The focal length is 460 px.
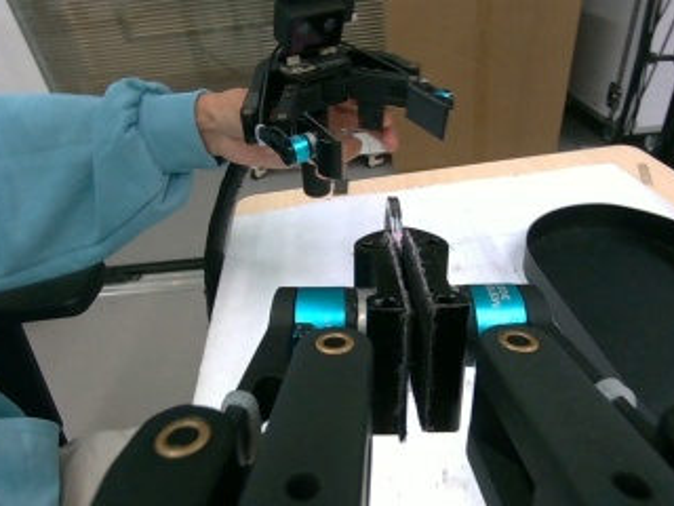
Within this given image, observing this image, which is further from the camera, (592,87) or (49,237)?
(592,87)

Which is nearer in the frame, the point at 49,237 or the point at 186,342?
the point at 49,237

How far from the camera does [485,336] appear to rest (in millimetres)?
69

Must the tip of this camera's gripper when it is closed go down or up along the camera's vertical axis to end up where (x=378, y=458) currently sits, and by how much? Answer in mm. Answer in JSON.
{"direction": "down", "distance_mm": 128}

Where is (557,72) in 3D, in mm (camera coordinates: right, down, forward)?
(924, -756, 1884)

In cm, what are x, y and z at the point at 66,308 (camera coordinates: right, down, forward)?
(-29.6, 6.1, 50.7)

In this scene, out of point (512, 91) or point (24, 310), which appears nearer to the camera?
point (24, 310)

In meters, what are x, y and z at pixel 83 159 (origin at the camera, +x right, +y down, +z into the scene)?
(-0.212, -0.078, 0.386)

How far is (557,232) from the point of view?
476 mm

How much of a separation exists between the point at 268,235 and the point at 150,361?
0.958 meters

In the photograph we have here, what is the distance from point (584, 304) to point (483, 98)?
1747 millimetres

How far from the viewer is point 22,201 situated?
0.384 metres

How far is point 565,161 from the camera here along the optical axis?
0.653 metres

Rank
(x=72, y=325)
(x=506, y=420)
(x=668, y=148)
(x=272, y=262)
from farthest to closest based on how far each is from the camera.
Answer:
(x=72, y=325), (x=668, y=148), (x=272, y=262), (x=506, y=420)

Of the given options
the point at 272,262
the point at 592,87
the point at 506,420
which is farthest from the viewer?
the point at 592,87

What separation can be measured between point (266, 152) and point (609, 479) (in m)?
0.361

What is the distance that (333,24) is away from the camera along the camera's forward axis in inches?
11.99

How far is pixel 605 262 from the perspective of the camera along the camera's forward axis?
43.2 centimetres

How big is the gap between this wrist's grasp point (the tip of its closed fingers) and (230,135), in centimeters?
30.2

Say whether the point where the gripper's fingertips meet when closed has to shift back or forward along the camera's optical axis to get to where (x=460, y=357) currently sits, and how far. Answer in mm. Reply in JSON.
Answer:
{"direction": "back", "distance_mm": 32}

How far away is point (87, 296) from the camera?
52.2 cm

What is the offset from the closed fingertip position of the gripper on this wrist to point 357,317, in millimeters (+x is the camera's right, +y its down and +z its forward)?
(-8, 6, -25)

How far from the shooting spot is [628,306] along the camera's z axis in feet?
1.252

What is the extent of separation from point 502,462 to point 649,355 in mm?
347

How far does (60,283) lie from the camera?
532 mm

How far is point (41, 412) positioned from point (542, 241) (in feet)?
2.168

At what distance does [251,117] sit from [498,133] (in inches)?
76.98
